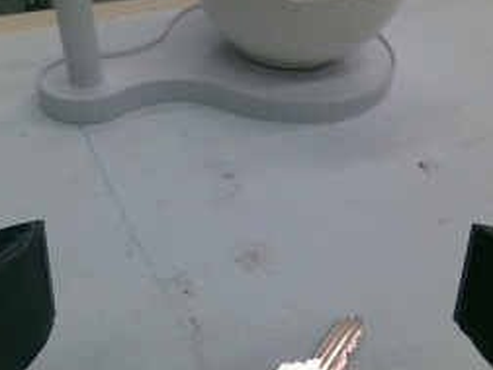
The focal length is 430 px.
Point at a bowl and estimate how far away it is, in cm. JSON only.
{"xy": [296, 24], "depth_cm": 23.7}
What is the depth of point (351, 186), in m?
0.232
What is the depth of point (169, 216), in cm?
20.9
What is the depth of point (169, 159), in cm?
23.8
